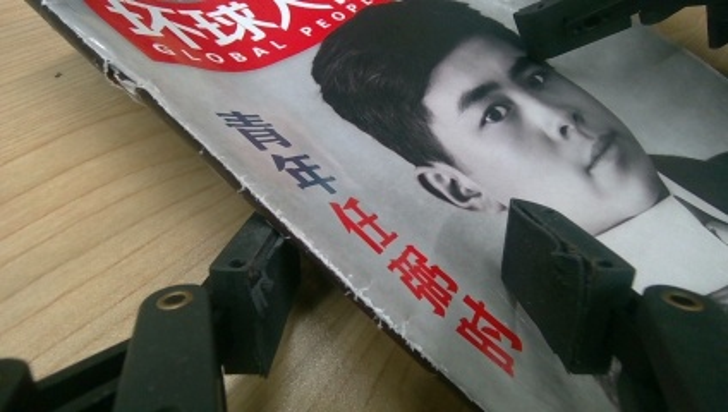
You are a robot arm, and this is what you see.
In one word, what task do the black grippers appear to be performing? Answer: Grasping
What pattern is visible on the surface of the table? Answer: Wood grain
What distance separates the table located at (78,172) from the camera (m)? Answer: 0.113 m
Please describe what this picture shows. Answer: Black gripper fingers are positioned around a worn-edged magazine with a black-and-white portrait and Chinese lettering on its cover, above a light wooden table.
